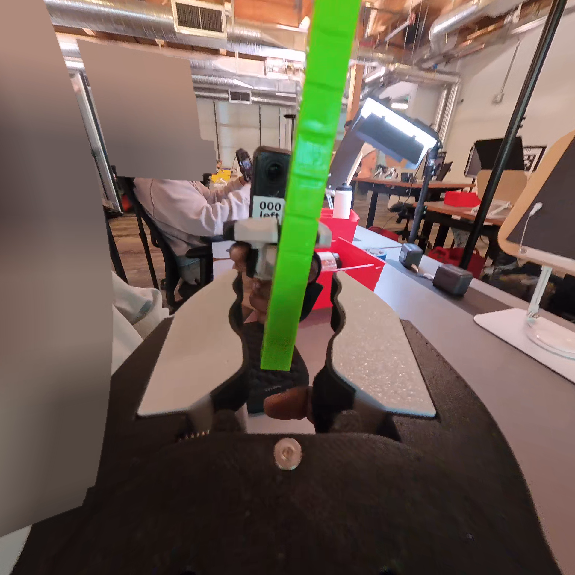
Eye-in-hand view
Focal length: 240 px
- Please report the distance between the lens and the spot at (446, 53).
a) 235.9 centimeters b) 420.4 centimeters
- b
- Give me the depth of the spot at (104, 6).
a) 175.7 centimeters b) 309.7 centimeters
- b
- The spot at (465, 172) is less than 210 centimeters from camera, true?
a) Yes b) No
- b
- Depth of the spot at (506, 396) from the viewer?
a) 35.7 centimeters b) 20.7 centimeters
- a
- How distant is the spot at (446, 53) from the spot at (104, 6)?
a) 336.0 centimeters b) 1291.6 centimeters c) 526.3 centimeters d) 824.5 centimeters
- c
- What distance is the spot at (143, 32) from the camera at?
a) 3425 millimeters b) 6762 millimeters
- a
